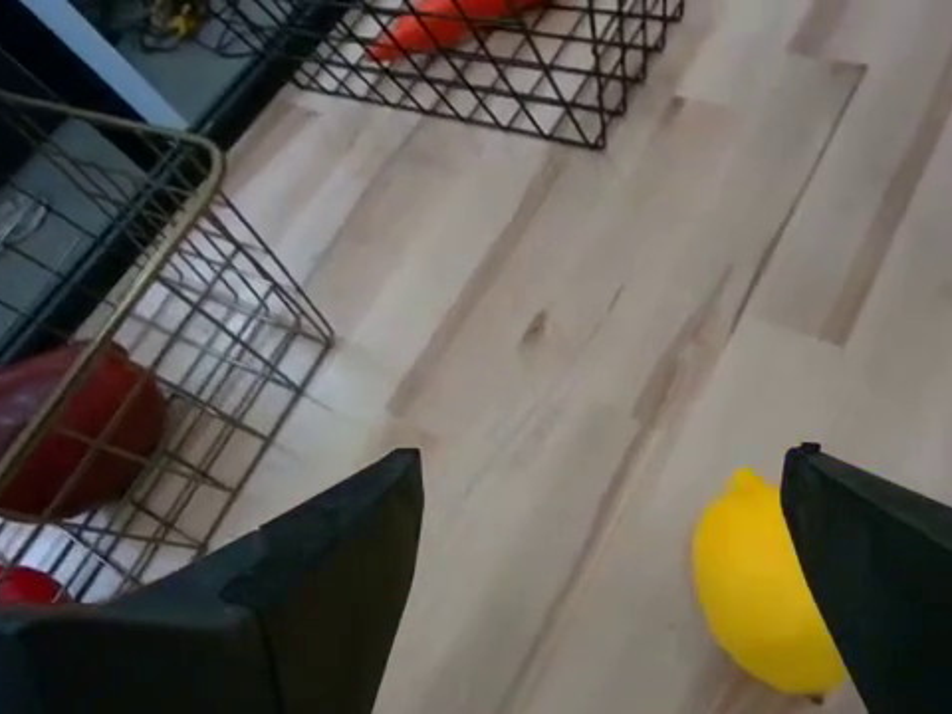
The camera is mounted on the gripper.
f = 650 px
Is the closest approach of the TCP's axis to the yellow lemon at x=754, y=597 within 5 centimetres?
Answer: No
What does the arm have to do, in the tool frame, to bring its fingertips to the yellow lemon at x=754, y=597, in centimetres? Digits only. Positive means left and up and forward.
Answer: -5.1, -7.5, 5.9
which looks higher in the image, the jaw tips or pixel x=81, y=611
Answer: The jaw tips
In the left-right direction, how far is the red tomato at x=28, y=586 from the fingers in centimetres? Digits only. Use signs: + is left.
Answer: 22.7
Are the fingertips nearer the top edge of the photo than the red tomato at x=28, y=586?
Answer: Yes
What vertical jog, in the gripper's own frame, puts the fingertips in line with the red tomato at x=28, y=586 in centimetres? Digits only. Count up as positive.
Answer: -12.3
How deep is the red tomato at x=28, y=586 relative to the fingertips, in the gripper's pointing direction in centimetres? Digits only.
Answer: 12.1
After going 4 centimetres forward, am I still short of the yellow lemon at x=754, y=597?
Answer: Yes
